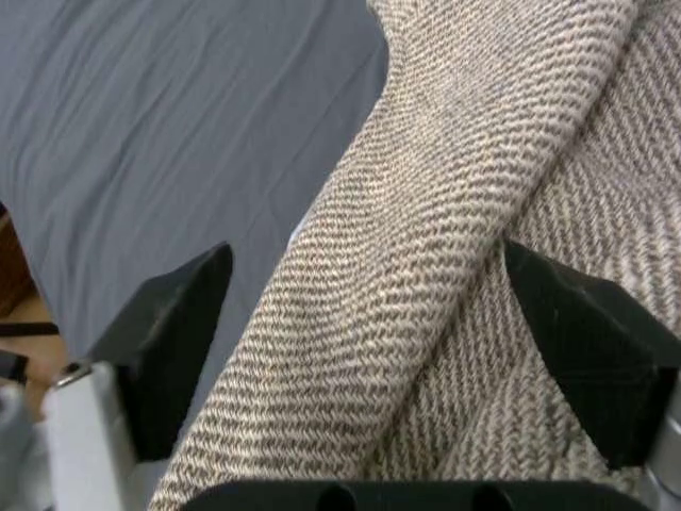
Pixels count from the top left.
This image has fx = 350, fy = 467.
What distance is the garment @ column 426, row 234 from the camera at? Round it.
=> roughly 14 cm
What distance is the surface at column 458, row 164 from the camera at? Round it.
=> roughly 15 cm
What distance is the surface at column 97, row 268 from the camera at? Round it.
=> roughly 36 cm
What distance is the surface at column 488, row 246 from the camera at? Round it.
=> roughly 14 cm
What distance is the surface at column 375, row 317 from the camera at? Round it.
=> roughly 14 cm
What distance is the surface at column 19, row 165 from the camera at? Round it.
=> roughly 46 cm
